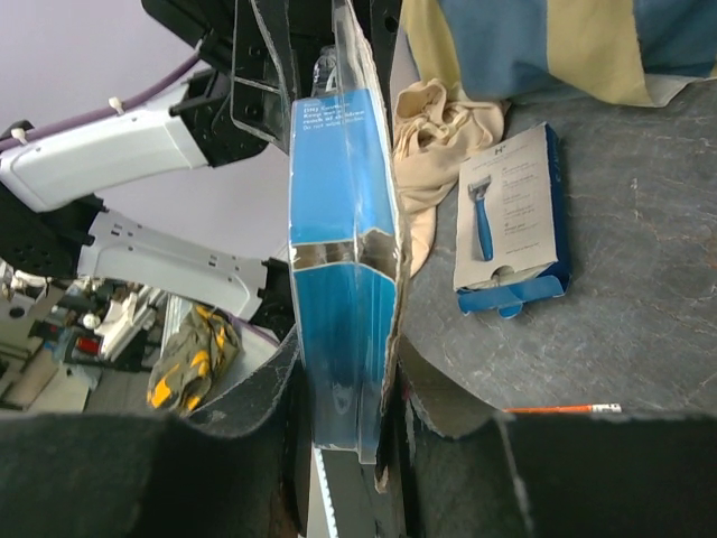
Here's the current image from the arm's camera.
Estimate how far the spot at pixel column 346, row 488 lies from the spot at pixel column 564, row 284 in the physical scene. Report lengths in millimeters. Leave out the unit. 320
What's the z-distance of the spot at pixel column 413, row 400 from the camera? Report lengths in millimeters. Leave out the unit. 82
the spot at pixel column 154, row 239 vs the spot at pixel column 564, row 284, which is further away spot at pixel column 154, row 239
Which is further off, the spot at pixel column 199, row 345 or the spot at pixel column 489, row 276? spot at pixel column 199, row 345
